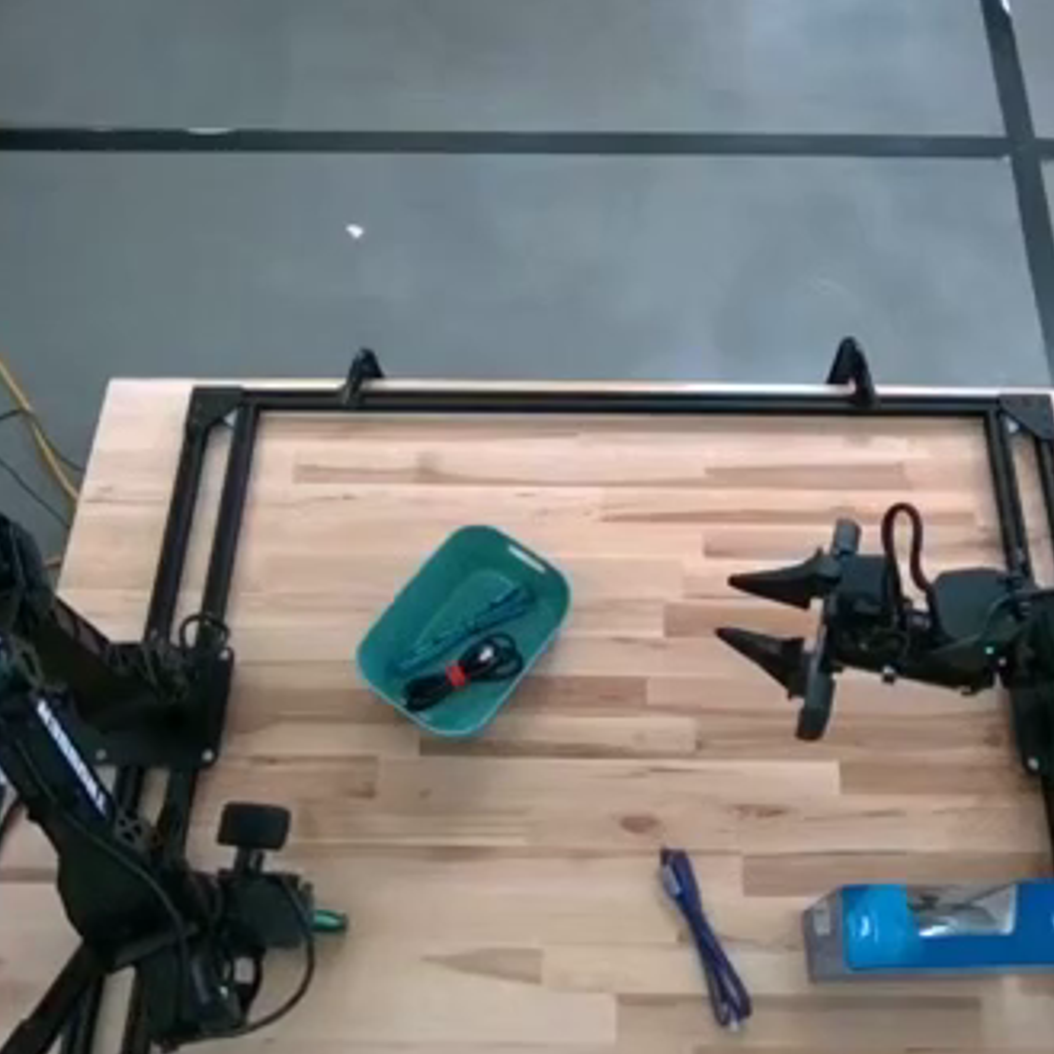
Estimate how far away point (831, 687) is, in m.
0.760
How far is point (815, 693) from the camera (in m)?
0.754
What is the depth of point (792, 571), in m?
0.832
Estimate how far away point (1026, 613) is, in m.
0.708
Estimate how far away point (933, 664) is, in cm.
78.0
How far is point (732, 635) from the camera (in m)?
0.812
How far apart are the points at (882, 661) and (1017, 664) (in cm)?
9.7
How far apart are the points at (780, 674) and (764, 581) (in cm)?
7.7
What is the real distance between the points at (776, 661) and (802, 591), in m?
0.067
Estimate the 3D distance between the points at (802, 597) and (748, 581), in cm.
5.0
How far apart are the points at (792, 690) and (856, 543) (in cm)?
13.4
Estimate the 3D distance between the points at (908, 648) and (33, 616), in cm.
62.1
